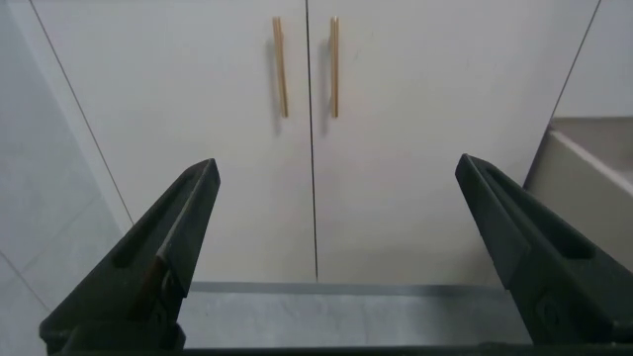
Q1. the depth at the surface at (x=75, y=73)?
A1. about 0.519 metres

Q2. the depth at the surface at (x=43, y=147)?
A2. about 0.532 metres

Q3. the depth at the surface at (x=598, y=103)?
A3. about 0.523 metres

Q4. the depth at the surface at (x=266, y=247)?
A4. about 0.753 metres

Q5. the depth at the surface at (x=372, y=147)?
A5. about 0.582 metres

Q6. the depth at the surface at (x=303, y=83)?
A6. about 0.514 metres

